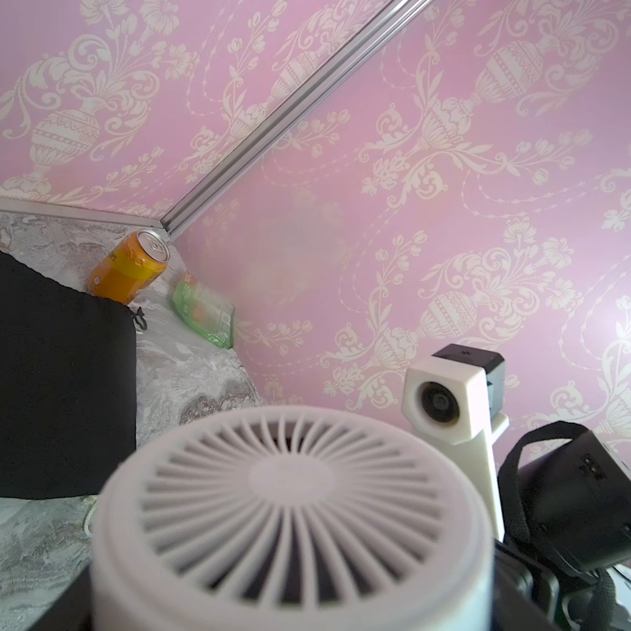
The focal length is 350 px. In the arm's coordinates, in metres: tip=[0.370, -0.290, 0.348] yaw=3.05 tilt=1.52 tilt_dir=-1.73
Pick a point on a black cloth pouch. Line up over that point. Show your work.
Black cloth pouch: pixel (11, 413)
Where the gripper would land: left of the image
Offset right in the image ≈ -0.039 m, after correcting for the viewing angle (in raw pixels, the point is right of the landing spot)
Offset up in the image ≈ 0.185 m
Image right, in the arm's axes = (cos(yaw), sin(yaw)) = (cos(3.05), sin(3.05)) = (-0.996, 0.091)
Image up, in the arm's axes = (-sin(yaw), cos(yaw)) = (-0.091, -0.996)
Move = offset right × image right + offset up × image up = -0.039 × (-0.996, 0.091) + 0.185 × (-0.091, -0.996) = (0.022, -0.188) m
Goal = tip + move = (0.370, -0.290) + (0.022, -0.188) = (0.392, -0.478) m
Length of the move = √(0.022² + (-0.188)²) = 0.189 m
Lined up before moving (within 0.02 m)? 0.189 ≥ 0.02, so no
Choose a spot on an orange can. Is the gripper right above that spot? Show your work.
Orange can: pixel (134, 264)
Where the gripper would land: left of the image
Offset right in the image ≈ -0.047 m, after correcting for the viewing angle (in raw pixels, the point is right of the landing spot)
Offset up in the image ≈ 0.380 m
Image right, in the arm's axes = (cos(yaw), sin(yaw)) = (cos(3.05), sin(3.05)) = (-0.996, 0.091)
Image up, in the arm's axes = (-sin(yaw), cos(yaw)) = (-0.091, -0.996)
Move = offset right × image right + offset up × image up = -0.047 × (-0.996, 0.091) + 0.380 × (-0.091, -0.996) = (0.012, -0.383) m
Goal = tip + move = (0.370, -0.290) + (0.012, -0.383) = (0.382, -0.673) m
Length of the move = √(0.012² + (-0.383)²) = 0.383 m
Lined up (within 0.02 m)? 0.383 ≥ 0.02, so no
